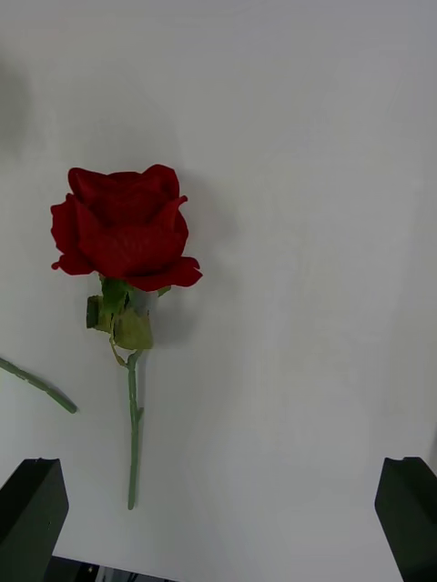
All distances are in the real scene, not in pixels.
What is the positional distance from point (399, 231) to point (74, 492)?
367mm

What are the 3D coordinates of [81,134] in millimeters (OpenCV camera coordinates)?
(-87, -104, 232)

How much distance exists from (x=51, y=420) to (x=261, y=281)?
0.756 ft

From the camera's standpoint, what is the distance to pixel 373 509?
11.57 inches

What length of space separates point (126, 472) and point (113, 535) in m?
0.09

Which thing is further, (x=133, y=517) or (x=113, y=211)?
(x=133, y=517)

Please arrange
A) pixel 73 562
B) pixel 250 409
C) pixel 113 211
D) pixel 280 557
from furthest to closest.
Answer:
1. pixel 73 562
2. pixel 280 557
3. pixel 250 409
4. pixel 113 211

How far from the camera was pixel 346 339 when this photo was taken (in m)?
0.25

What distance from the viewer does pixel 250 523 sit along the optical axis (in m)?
0.32

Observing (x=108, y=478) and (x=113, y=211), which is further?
(x=108, y=478)

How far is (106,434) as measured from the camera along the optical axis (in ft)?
1.03

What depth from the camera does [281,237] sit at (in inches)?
9.17

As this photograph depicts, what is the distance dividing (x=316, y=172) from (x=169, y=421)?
0.22 metres

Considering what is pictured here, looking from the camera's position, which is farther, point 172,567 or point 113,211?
point 172,567

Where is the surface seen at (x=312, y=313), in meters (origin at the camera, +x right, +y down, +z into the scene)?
(0.068, 0.014, 0.246)

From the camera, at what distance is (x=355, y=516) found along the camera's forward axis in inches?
11.78

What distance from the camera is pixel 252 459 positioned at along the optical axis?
297 millimetres

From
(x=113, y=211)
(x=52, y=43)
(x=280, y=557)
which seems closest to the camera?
(x=113, y=211)

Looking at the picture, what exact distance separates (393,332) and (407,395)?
0.05 meters

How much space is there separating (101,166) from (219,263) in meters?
0.10

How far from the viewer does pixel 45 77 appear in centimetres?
22.4

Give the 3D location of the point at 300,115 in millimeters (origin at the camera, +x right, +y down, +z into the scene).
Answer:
(51, -104, 207)

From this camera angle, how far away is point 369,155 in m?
0.21
